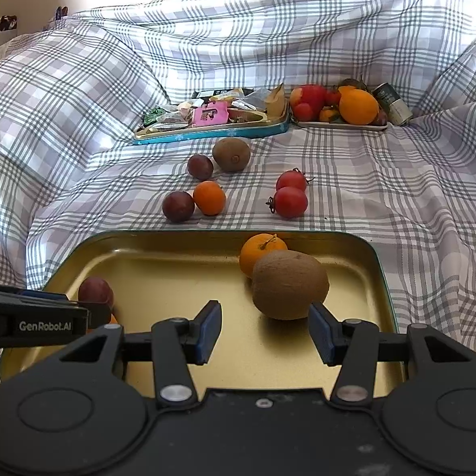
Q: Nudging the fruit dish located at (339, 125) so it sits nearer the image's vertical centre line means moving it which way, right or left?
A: Left
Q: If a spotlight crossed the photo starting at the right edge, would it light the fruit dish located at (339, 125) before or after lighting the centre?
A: Before
